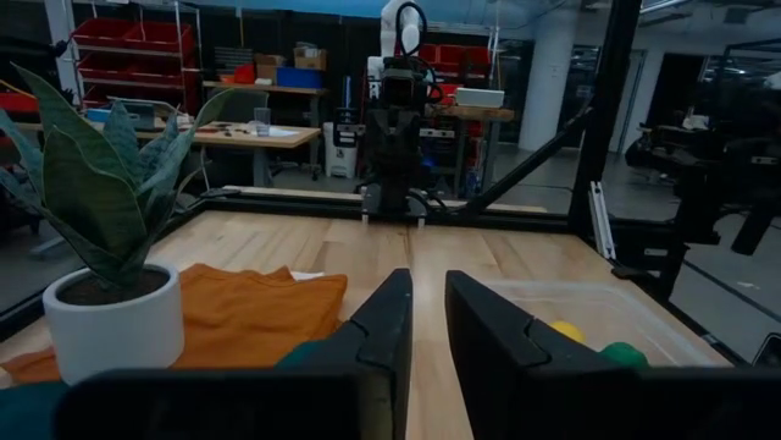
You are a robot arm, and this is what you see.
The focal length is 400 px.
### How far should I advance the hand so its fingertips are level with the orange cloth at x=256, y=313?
approximately 0.262 meters

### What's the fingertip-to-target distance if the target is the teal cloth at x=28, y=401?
approximately 0.365 meters

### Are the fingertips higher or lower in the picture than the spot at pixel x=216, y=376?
higher

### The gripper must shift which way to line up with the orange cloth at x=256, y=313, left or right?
left

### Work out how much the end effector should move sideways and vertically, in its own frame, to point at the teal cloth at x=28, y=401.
left: 0.289 meters and down: 0.174 meters

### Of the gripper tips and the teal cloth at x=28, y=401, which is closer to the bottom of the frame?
the teal cloth at x=28, y=401

